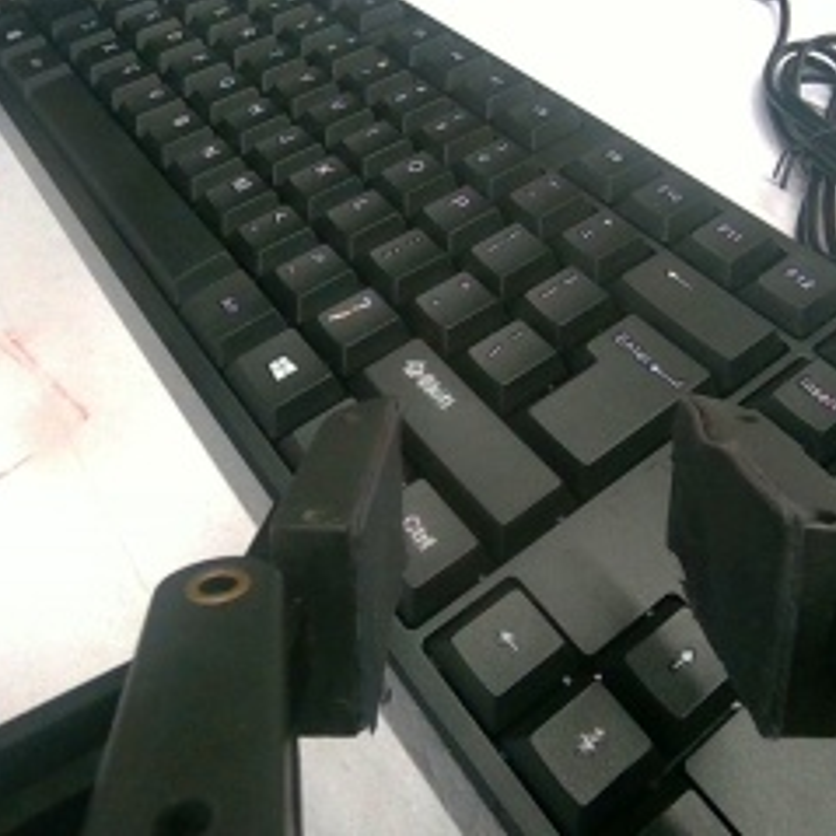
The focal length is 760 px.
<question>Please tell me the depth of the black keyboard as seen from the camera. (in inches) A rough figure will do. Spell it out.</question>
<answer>Seven inches.</answer>
